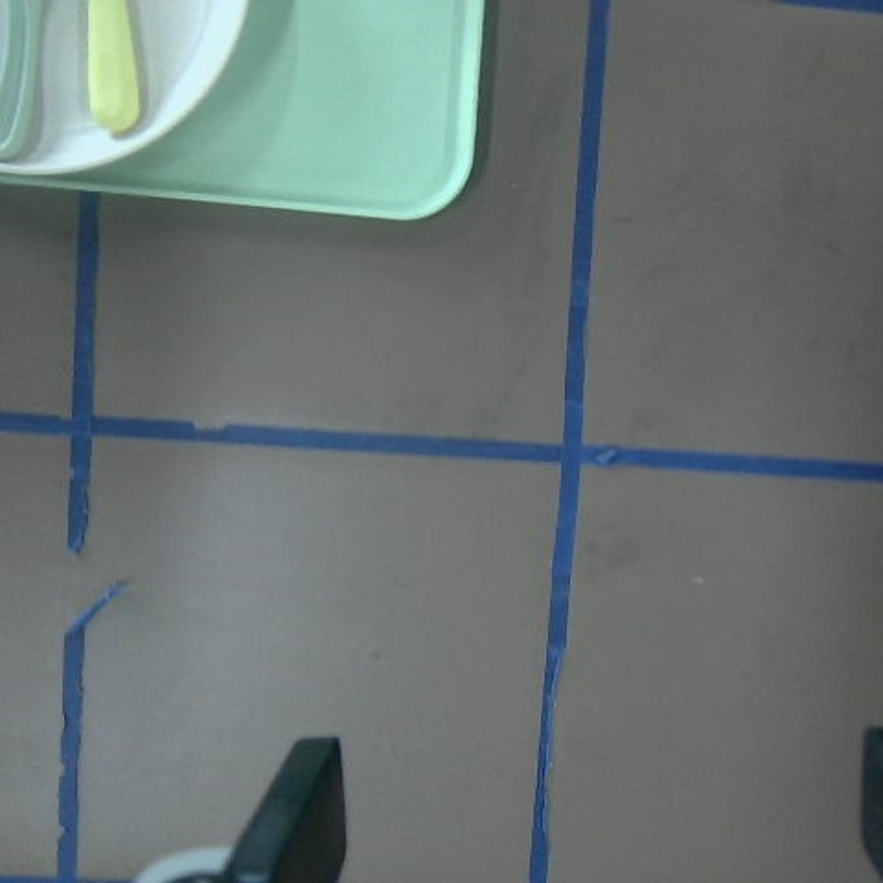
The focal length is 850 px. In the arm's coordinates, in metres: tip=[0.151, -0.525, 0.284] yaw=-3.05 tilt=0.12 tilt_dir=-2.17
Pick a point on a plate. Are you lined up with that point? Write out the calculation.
Plate: pixel (184, 37)
Spot straight below the gripper: (520, 552)
Gap right in the picture ≈ -0.156 m
Gap up in the picture ≈ 0.255 m
Picture right, in the arm's axes = (cos(yaw), sin(yaw)) = (cos(-3.05), sin(-3.05)) = (-0.996, -0.091)
Picture up, in the arm's axes = (-sin(yaw), cos(yaw)) = (0.091, -0.996)
Move = gap right · picture right + gap up · picture up = -0.156 · (-0.996, -0.091) + 0.255 · (0.091, -0.996) = (0.179, -0.240) m
Goal = tip + move = (0.151, -0.525) + (0.179, -0.240) = (0.330, -0.765) m
Length of the move = √(0.179² + (-0.240)²) = 0.299 m
Lined up (within 0.02 m)? 0.299 ≥ 0.02, so no
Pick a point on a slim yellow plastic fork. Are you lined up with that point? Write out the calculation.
Slim yellow plastic fork: pixel (114, 92)
Spot straight below the gripper: (520, 552)
Gap right in the picture ≈ -0.186 m
Gap up in the picture ≈ 0.226 m
Picture right, in the arm's axes = (cos(yaw), sin(yaw)) = (cos(-3.05), sin(-3.05)) = (-0.996, -0.091)
Picture up, in the arm's axes = (-sin(yaw), cos(yaw)) = (0.091, -0.996)
Move = gap right · picture right + gap up · picture up = -0.186 · (-0.996, -0.091) + 0.226 · (0.091, -0.996) = (0.206, -0.208) m
Goal = tip + move = (0.151, -0.525) + (0.206, -0.208) = (0.357, -0.733) m
Length of the move = √(0.206² + (-0.208)²) = 0.293 m
Lined up (within 0.02 m)? 0.293 ≥ 0.02, so no
